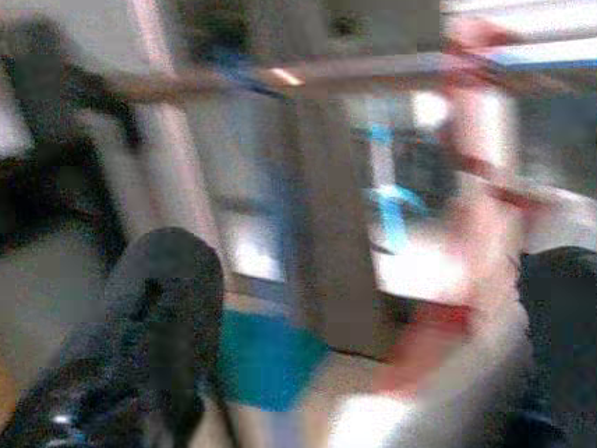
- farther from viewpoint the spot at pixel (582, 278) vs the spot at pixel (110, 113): The spot at pixel (110, 113)
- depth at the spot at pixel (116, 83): 42 centimeters
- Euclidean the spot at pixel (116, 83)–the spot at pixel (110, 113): 3 centimeters
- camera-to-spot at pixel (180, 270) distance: 9 centimeters
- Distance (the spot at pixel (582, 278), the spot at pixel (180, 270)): 6 centimeters
